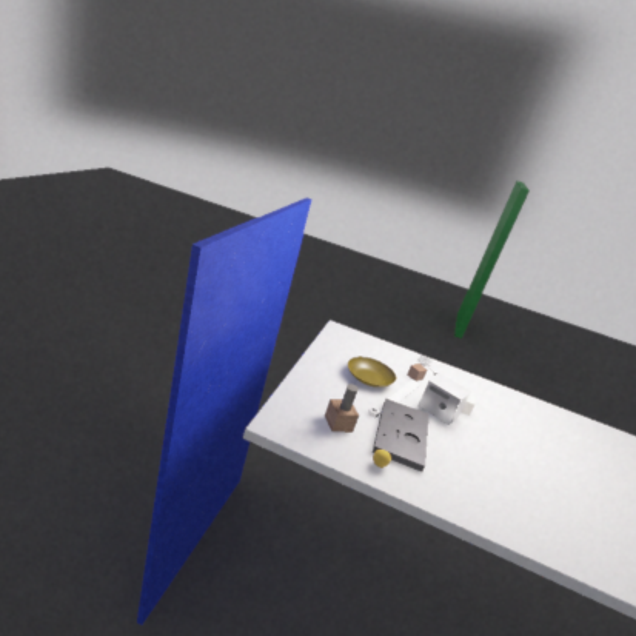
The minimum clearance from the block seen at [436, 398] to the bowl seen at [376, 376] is 8.1 centimetres.
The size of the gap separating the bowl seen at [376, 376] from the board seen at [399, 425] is 4.0 centimetres.
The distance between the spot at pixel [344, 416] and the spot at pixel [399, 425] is 16.7 centimetres.
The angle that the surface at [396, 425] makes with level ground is 2 deg.
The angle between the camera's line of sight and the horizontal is 25 deg.
